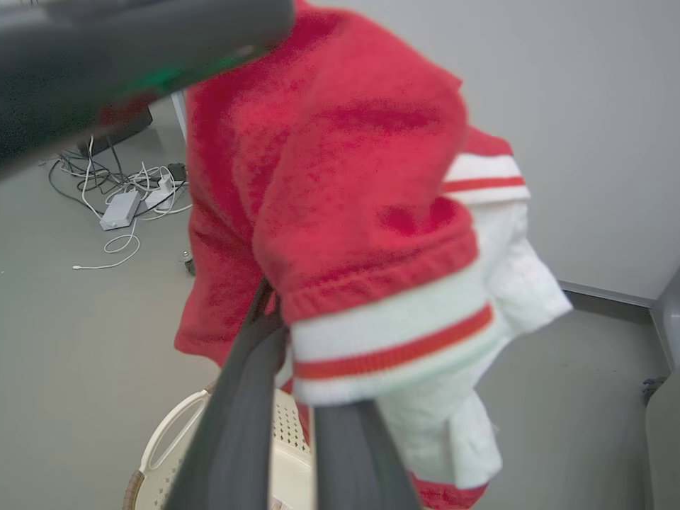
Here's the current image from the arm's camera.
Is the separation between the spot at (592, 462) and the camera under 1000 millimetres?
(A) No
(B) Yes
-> B
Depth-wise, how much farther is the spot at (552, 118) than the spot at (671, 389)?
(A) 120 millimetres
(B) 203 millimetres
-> A
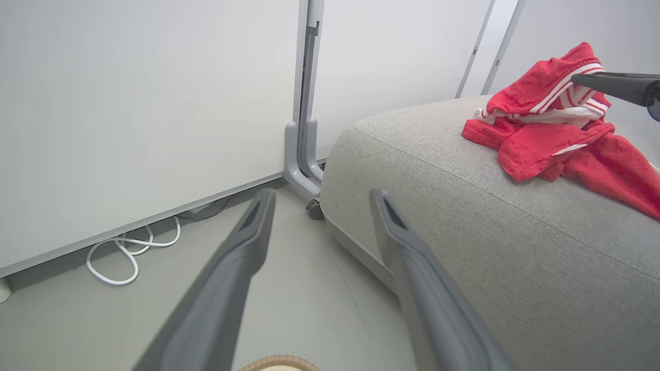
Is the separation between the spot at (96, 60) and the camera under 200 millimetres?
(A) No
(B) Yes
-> A
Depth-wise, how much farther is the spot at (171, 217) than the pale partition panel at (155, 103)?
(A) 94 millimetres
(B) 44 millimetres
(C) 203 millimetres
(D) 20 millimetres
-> C
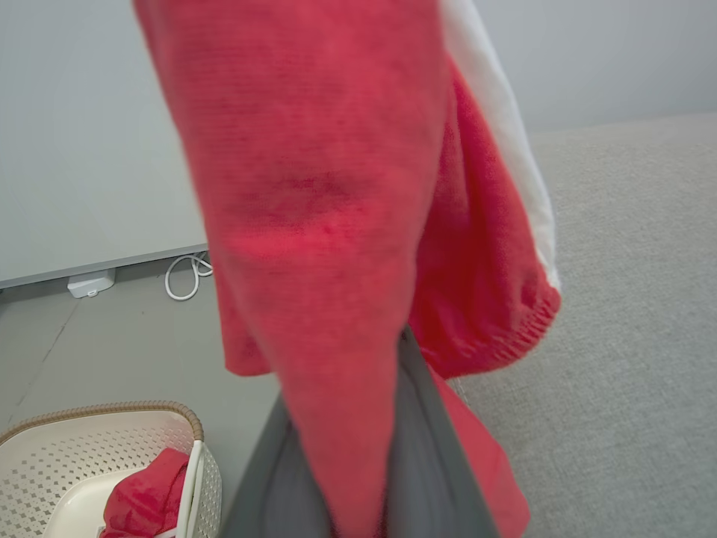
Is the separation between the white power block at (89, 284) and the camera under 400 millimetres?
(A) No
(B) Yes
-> A
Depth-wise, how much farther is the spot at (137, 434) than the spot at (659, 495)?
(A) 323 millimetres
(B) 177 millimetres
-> A
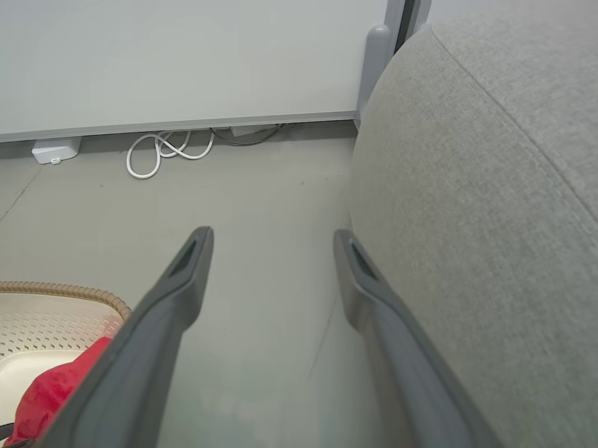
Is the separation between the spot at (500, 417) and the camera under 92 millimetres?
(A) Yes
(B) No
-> B
